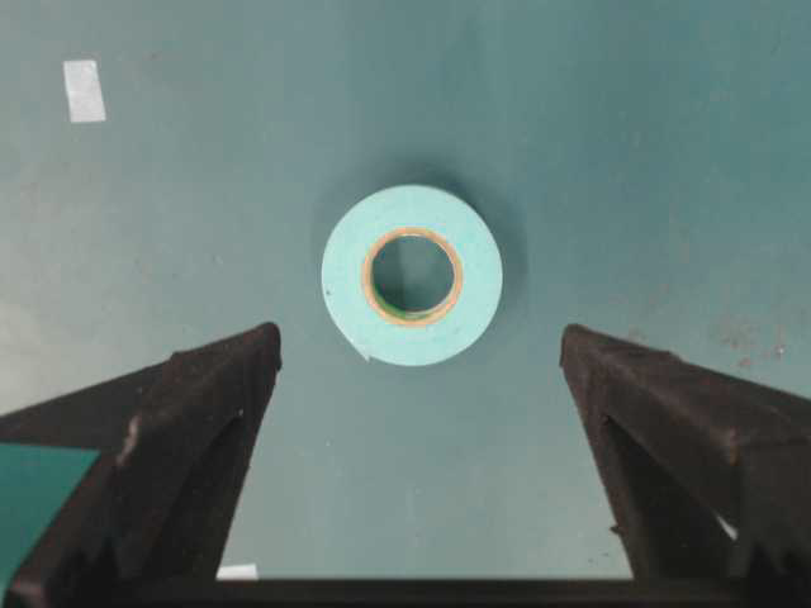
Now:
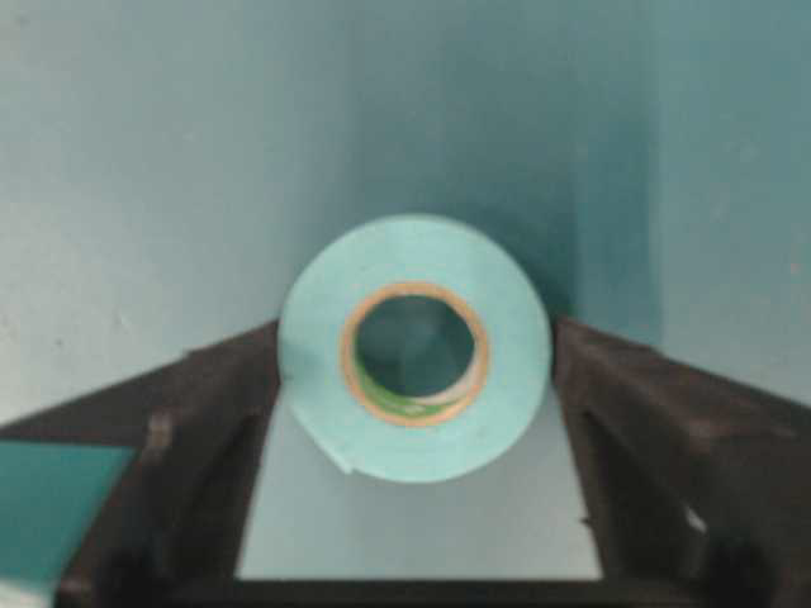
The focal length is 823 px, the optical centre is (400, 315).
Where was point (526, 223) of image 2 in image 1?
[487, 188]
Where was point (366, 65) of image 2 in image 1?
[383, 84]
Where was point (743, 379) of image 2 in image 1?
[633, 294]
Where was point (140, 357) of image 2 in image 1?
[228, 279]
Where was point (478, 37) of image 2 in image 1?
[455, 67]
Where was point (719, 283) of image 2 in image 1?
[615, 229]
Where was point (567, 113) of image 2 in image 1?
[513, 116]
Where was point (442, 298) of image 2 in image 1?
[430, 238]
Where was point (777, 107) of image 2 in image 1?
[649, 112]
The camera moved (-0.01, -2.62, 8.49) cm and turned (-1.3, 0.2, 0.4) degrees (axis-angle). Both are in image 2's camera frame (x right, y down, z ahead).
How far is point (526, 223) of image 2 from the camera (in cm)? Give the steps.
In image 1: (487, 188)
Lens distortion: small
Corrected for the turn = (487, 188) rotated by (1.3, -0.2, -0.4) degrees = (483, 168)
Parallax in y = 168 − 223 = -55 px
Pixels from centre = 168 − 315 = -147 px
Depth = (focal length × move down − pixels from centre × move ahead) ÷ parallax = (823 × (-2.62) − (-147) × 8.49) ÷ (-55) = (-2156.26 − (-1248.03)) ÷ (-55) = -908.23 ÷ (-55) = 16.5 cm
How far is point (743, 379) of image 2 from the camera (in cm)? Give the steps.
In image 1: (633, 294)
Lens distortion: small
Corrected for the turn = (633, 294) rotated by (1.3, -0.2, -0.4) degrees = (630, 274)
Parallax in x = 630 − 743 = -113 px
Pixels from centre = 630 − 400 = 230 px
Depth = (focal length × move right − pixels from centre × move ahead) ÷ parallax = (823 × (-0.01) − 230 × 8.49) ÷ (-113) = (-8.23 − 1952.7) ÷ (-113) = -1960.93 ÷ (-113) = 17.4 cm
